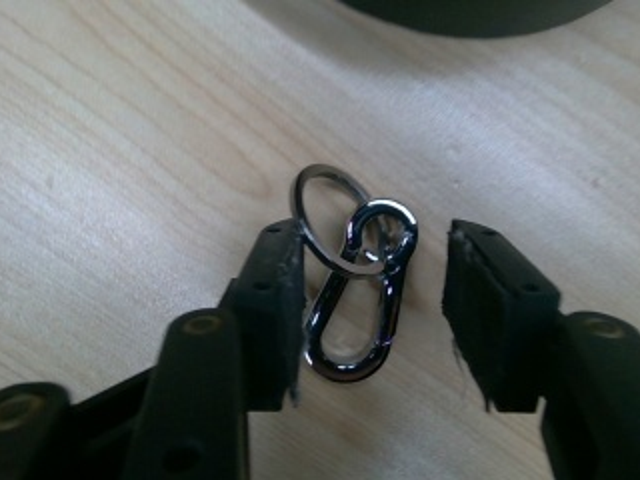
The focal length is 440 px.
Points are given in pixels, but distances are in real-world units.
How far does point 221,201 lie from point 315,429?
0.221 ft

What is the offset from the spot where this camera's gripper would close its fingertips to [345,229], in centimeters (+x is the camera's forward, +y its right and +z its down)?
(0.5, -0.8, -0.9)

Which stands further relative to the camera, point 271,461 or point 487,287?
point 271,461

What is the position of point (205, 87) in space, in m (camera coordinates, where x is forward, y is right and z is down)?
(0.114, -0.030, -0.040)

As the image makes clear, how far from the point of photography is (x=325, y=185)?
0.382ft

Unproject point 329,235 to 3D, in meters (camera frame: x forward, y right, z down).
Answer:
(0.117, 0.003, -0.001)

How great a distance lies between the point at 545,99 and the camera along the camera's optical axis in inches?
4.58

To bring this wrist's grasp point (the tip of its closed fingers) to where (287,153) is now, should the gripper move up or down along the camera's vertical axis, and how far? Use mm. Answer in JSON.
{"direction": "up", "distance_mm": 29}

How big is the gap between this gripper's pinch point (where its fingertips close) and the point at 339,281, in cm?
1.1

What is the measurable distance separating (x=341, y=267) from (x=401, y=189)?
1.20 inches

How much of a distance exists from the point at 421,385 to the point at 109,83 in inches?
4.54

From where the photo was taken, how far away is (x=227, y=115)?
115 millimetres

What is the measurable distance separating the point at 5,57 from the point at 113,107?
28 millimetres

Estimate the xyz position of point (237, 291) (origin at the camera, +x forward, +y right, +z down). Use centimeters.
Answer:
(7.3, -1.4, 0.8)

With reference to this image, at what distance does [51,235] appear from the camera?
11.5cm

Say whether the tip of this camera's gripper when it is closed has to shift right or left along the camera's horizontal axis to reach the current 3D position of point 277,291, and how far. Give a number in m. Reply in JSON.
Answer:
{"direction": "left", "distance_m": 0.021}

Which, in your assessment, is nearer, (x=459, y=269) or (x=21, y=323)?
(x=459, y=269)

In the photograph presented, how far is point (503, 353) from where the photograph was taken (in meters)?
0.07

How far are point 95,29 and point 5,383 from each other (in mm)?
95

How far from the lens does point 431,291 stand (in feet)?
0.39

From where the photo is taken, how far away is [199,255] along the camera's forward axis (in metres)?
0.12

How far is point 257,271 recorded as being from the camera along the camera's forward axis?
0.08m

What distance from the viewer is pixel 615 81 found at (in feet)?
0.38

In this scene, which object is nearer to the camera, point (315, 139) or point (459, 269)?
point (459, 269)

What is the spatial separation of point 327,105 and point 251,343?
0.07 m
